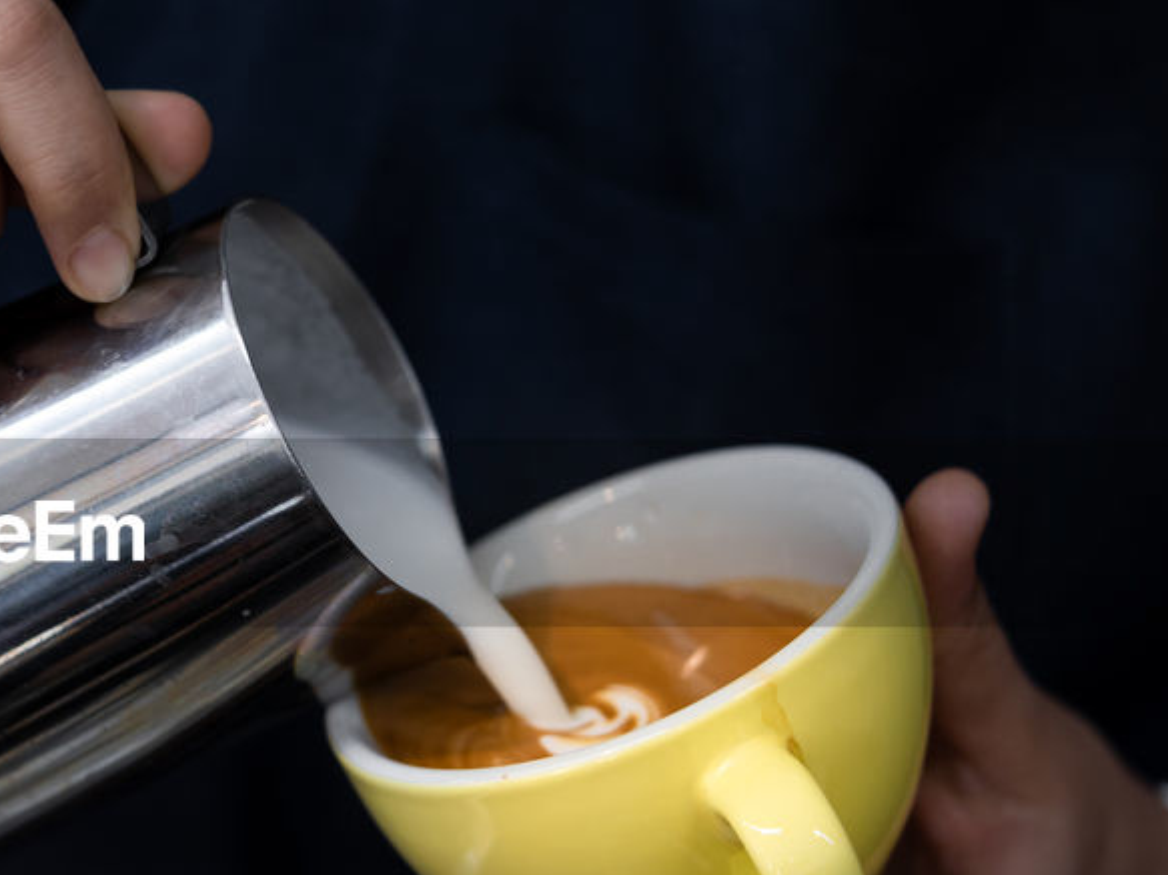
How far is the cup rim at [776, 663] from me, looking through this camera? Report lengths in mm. Roughly 416 millimeters.
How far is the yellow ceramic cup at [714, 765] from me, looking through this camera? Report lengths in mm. Roughly 414 millimeters.
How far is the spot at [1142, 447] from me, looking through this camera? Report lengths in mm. Roughly 540 millimeters.
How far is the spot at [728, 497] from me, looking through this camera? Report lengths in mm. Roughly 475 millimeters.
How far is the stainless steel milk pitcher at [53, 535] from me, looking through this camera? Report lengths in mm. Roughly 433 millimeters.
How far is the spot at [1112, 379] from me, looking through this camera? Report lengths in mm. Roughly 535 millimeters.
